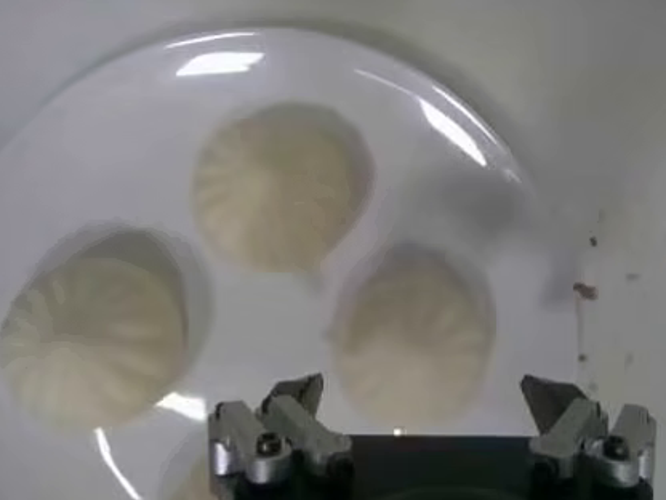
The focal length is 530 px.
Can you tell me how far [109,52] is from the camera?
0.979ft

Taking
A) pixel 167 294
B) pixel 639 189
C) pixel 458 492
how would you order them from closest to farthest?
pixel 458 492
pixel 167 294
pixel 639 189

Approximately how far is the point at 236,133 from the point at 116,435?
0.537 ft

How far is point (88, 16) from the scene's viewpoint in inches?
11.81

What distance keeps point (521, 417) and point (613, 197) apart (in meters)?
0.139

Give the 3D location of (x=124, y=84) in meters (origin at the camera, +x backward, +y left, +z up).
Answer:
(-0.277, 0.101, 0.081)

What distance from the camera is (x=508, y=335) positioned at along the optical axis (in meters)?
0.281

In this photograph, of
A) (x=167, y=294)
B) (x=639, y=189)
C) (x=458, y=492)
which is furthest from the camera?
(x=639, y=189)

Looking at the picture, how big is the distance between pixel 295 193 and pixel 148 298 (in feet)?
0.294

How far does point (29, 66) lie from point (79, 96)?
46 mm

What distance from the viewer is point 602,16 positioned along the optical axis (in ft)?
1.012

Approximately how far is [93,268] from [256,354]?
0.288 feet

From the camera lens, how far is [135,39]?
0.299 meters

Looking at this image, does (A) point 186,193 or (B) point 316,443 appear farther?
(A) point 186,193

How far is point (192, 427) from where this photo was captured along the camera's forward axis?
0.916 feet

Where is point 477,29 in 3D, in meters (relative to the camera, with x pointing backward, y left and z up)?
(-0.304, -0.085, 0.128)

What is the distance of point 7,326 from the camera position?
24.6 cm

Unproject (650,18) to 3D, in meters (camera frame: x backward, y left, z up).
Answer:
(-0.309, -0.197, 0.144)

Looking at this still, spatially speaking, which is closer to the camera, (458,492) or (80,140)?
(458,492)

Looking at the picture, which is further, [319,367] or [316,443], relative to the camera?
[319,367]

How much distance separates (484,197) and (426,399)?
11.4 centimetres

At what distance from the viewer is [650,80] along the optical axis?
0.303m

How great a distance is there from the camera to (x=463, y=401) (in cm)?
28.0
